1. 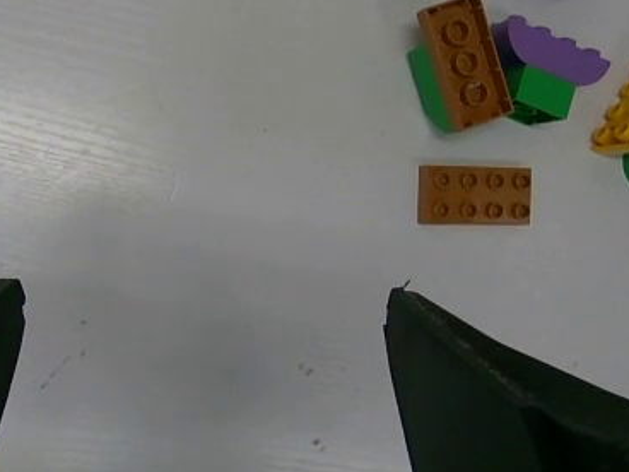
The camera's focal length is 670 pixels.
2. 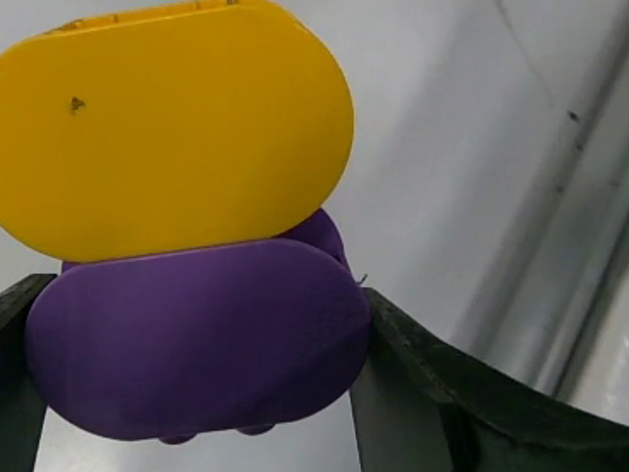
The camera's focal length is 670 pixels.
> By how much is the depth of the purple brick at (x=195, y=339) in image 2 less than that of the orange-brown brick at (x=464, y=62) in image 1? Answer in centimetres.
21.5 cm
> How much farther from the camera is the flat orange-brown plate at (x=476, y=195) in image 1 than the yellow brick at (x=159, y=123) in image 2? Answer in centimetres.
25.4 cm
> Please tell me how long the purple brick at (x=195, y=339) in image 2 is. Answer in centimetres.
6.4 cm
